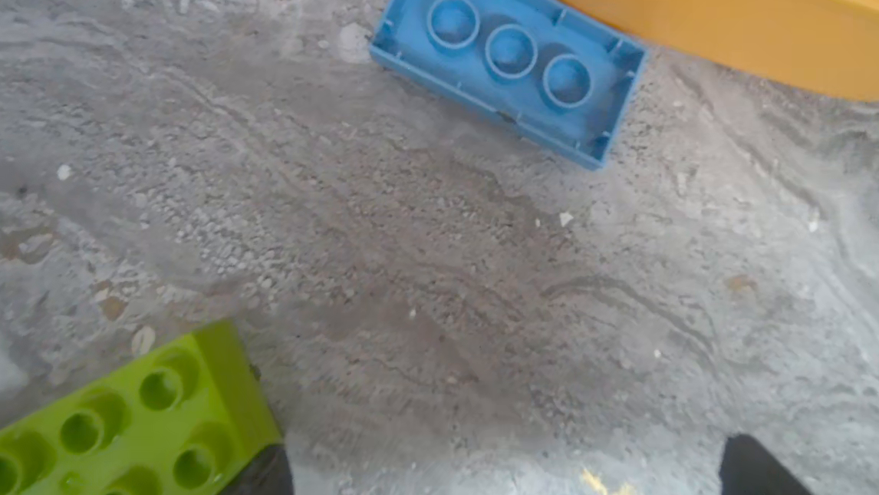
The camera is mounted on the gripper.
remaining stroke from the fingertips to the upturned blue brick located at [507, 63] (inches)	2.8
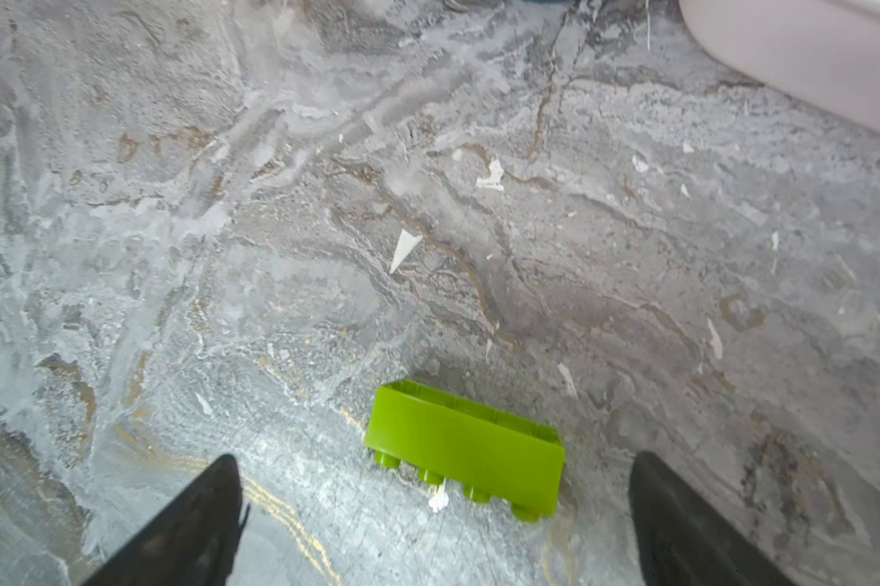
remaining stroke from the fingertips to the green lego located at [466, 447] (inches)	1.3
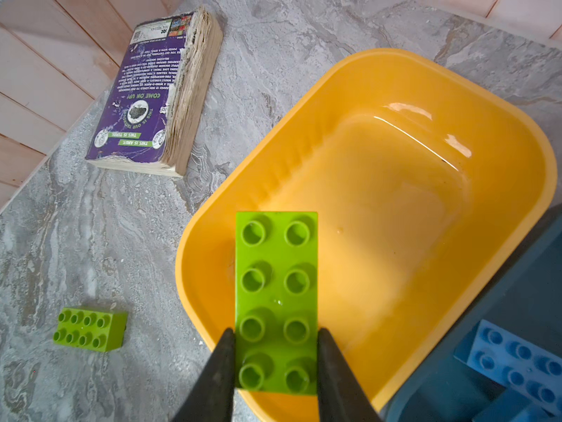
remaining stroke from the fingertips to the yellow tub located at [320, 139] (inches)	6.9
